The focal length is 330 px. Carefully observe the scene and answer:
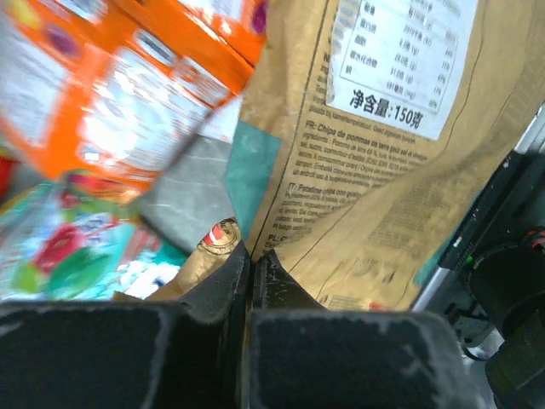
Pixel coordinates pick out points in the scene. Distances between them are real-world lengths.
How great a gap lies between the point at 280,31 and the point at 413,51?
4.4 cm

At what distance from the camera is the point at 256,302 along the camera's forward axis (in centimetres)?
8.2

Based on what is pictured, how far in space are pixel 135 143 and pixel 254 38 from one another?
9.4cm

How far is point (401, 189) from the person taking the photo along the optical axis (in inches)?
6.10

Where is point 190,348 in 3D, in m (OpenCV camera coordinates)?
(-0.011, 0.020, 0.047)

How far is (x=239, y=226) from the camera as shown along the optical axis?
0.115m

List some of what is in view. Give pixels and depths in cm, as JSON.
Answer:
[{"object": "large kraft-brown pouch", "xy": [383, 162], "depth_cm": 12.3}, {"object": "teal-white pack", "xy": [60, 256], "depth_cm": 25.1}]

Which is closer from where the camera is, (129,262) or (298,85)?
(298,85)

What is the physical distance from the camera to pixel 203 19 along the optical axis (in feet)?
0.599

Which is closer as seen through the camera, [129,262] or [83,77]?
[83,77]

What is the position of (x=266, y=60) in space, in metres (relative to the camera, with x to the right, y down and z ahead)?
(-0.001, -0.045, 0.104)

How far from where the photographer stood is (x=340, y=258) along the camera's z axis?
0.173 meters

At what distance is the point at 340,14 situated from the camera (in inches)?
3.74

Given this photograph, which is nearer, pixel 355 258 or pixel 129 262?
pixel 355 258

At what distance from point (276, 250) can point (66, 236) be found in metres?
0.202

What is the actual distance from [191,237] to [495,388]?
0.814ft

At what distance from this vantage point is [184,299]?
81 millimetres

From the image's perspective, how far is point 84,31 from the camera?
0.175 meters
